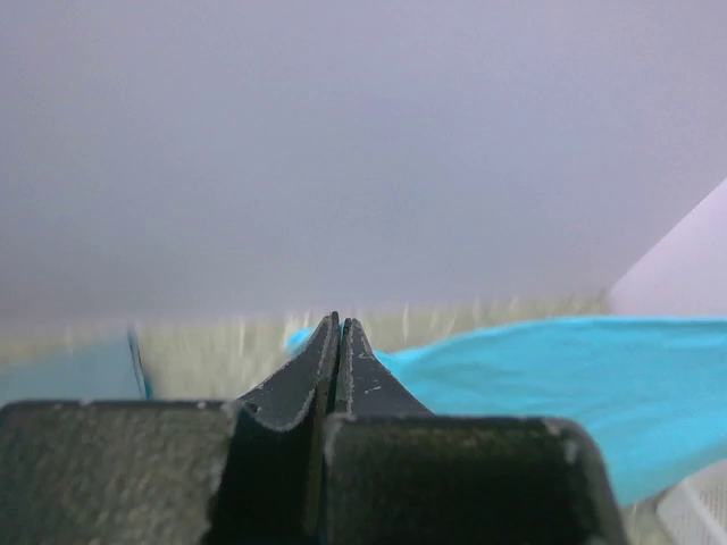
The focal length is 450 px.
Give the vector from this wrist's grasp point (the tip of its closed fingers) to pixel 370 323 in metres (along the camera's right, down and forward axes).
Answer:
(0.021, 0.061, 0.590)

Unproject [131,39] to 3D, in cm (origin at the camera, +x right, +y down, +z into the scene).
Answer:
(-18.7, -19.2, 35.7)

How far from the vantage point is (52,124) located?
0.394 metres

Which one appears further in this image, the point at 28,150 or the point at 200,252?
the point at 200,252

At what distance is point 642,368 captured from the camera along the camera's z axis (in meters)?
0.363

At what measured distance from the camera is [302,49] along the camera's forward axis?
0.400 meters

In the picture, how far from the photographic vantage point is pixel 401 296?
0.778m

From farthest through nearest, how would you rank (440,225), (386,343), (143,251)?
(386,343) > (440,225) > (143,251)

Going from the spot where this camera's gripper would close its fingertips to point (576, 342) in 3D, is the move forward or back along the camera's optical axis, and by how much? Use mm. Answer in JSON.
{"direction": "forward", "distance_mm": 203}

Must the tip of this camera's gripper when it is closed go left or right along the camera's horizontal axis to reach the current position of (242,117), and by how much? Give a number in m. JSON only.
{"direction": "left", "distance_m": 0.112}

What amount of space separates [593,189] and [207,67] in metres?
0.579

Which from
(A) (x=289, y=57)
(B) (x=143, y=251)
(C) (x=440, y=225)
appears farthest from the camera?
(C) (x=440, y=225)

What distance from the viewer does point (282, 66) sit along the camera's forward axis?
40.8 centimetres

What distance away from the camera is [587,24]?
45.5 centimetres

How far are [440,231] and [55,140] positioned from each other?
0.480m

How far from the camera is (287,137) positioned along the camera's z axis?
1.540 feet

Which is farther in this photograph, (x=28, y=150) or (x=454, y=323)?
(x=454, y=323)

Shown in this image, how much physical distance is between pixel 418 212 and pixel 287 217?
0.182 meters

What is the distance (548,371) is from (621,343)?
6.5cm

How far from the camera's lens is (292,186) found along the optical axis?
523 millimetres

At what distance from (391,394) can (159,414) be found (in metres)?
0.056

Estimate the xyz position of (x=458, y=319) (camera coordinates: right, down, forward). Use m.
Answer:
(0.173, 0.080, 0.800)

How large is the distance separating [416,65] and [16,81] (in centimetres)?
35.1

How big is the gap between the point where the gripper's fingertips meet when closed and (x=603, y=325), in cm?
28.3

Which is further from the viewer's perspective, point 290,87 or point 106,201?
point 106,201

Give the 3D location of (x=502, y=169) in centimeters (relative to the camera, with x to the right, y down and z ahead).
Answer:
(18.9, -14.2, 59.7)

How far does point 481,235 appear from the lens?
0.701 metres
